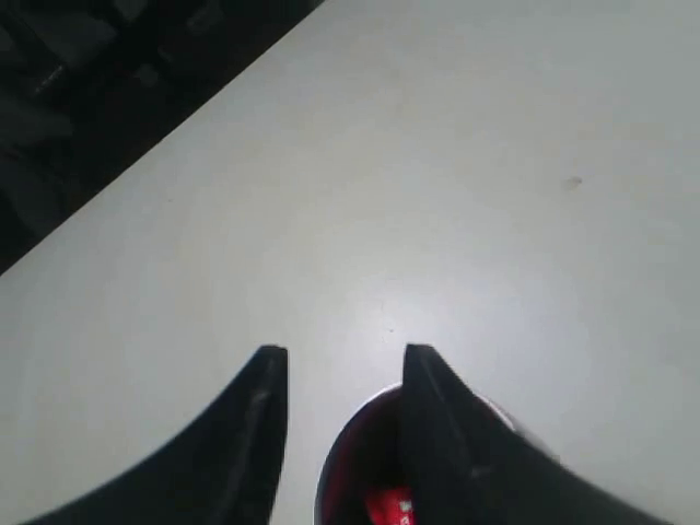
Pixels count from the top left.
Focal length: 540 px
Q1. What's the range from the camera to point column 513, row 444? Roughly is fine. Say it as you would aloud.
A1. seventy-eight millimetres

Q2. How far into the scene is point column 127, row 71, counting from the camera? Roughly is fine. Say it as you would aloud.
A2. one thousand four hundred sixty millimetres

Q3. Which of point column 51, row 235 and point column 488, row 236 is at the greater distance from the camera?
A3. point column 51, row 235

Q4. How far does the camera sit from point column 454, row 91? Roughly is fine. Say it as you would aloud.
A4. three hundred seventy-one millimetres

